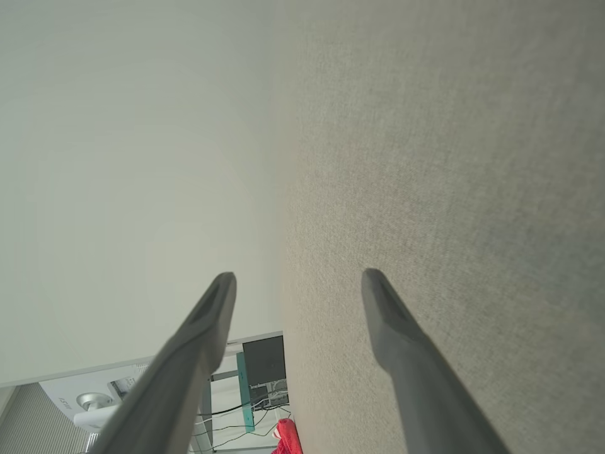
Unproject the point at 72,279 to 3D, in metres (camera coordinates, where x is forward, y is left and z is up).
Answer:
(0.742, 0.567, -0.130)

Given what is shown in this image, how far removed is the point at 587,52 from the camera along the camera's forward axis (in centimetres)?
7.2

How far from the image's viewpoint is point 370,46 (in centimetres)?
14.9

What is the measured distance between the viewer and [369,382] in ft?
0.673

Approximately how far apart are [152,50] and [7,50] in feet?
0.828

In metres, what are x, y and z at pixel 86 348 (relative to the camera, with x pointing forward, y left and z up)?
(0.837, 0.599, -0.337)

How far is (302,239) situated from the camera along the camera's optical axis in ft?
0.952

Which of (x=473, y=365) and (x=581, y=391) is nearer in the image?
(x=581, y=391)

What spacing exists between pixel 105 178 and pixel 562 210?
77.6cm

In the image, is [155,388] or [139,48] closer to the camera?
[155,388]

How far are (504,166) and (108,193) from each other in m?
0.770

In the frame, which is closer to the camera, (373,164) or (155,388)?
(155,388)

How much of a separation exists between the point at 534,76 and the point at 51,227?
868 millimetres

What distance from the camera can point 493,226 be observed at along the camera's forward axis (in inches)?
4.01

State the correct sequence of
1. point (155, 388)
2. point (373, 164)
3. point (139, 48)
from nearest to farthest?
point (155, 388) < point (373, 164) < point (139, 48)

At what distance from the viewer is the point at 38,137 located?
0.598 m

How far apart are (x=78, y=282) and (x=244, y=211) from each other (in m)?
0.446

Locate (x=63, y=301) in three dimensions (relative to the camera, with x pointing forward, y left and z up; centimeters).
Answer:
(76.0, 60.5, -18.8)

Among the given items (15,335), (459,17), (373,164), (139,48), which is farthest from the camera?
(15,335)

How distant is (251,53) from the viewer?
0.634 m

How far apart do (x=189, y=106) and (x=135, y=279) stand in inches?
17.85

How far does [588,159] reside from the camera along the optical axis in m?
0.074

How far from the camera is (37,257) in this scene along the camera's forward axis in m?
0.697
